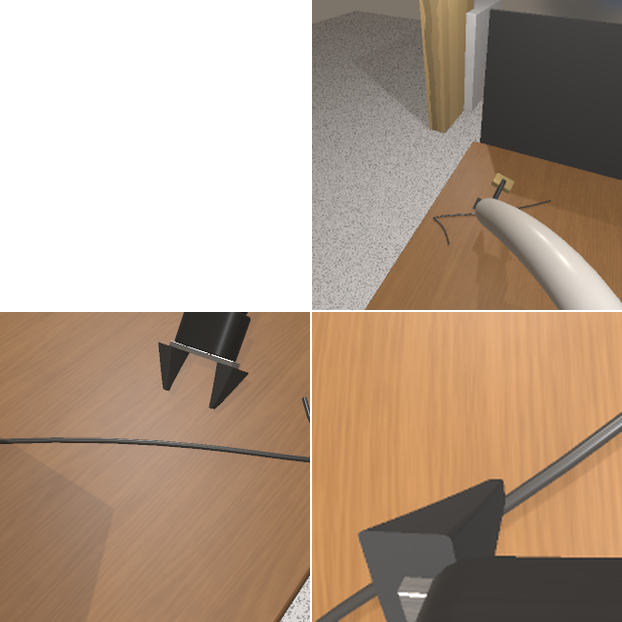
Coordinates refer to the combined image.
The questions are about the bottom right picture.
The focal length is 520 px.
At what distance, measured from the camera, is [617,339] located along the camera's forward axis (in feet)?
0.672

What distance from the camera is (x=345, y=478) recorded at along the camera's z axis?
25.2 centimetres

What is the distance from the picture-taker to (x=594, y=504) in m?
0.198

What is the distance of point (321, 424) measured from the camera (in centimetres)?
26.4

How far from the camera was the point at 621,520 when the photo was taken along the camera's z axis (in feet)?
0.633

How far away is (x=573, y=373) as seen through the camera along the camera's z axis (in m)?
0.211

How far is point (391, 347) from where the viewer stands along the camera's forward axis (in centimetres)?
25.3
